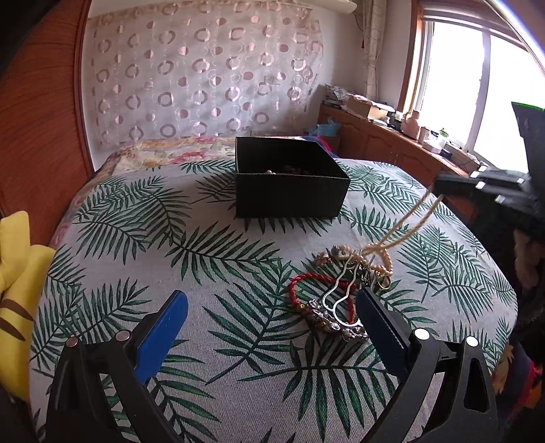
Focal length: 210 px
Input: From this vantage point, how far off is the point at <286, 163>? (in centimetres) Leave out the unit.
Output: 32
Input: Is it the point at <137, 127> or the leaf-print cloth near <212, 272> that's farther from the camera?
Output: point at <137, 127>
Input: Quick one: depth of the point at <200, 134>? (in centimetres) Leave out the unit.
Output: 182
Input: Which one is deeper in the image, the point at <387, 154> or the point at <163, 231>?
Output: point at <387, 154>
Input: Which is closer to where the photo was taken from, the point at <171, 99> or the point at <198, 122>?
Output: point at <171, 99>
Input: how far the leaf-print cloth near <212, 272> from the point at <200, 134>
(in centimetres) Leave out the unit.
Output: 203
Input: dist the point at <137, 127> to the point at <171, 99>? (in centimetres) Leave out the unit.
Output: 42
